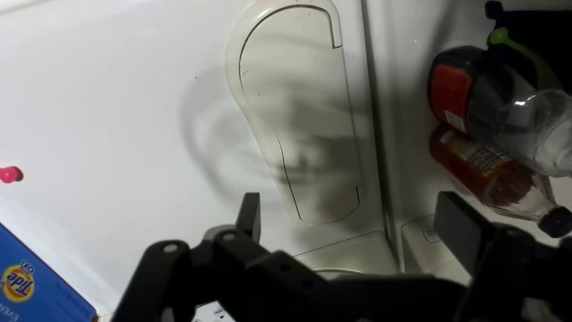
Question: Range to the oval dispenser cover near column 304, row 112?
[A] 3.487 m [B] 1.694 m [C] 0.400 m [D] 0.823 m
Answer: [C] 0.400 m

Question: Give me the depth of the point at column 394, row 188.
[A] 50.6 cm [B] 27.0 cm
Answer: [A] 50.6 cm

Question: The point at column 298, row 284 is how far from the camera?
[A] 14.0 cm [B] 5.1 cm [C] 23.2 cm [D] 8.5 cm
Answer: [D] 8.5 cm

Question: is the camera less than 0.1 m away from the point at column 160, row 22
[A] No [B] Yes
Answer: [A] No

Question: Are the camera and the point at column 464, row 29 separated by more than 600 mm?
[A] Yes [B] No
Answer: [B] No

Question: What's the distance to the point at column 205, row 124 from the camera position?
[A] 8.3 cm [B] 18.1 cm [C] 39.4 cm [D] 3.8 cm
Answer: [C] 39.4 cm

